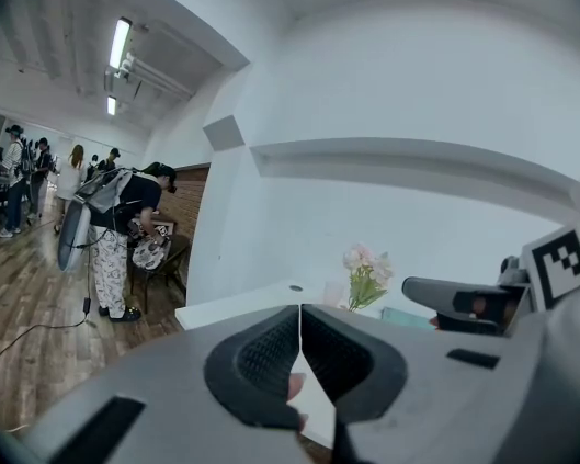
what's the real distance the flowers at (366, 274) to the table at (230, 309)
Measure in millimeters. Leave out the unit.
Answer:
422
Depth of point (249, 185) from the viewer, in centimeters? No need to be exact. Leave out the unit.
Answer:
105
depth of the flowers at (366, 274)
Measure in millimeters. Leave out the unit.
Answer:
338
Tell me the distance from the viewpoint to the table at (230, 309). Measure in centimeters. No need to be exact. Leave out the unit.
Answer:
50
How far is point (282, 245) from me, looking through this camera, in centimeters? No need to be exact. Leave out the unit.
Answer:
97
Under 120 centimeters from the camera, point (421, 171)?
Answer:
yes
